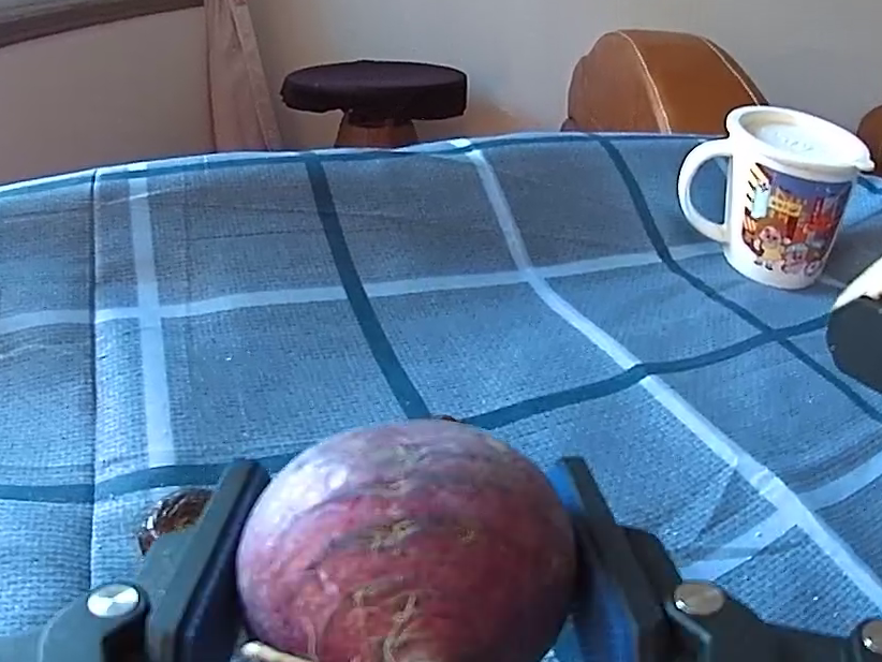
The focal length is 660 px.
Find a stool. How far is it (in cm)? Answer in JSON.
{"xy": [375, 99], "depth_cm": 192.8}
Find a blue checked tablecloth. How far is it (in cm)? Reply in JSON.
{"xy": [319, 303], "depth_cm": 32.4}
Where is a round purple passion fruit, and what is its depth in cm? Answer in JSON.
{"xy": [407, 587], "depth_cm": 7.3}
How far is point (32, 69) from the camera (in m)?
1.337
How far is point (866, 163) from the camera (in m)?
0.314
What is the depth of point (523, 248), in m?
0.380
